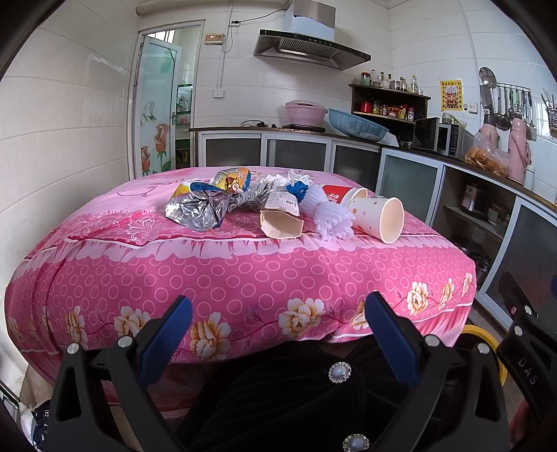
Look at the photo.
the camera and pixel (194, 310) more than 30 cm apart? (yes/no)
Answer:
No
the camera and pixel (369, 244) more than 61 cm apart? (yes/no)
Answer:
No
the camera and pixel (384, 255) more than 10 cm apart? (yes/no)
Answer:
Yes
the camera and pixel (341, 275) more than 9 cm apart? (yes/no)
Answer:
Yes
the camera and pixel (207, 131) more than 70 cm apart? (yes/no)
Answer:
Yes
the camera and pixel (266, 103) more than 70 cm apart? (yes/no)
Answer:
Yes
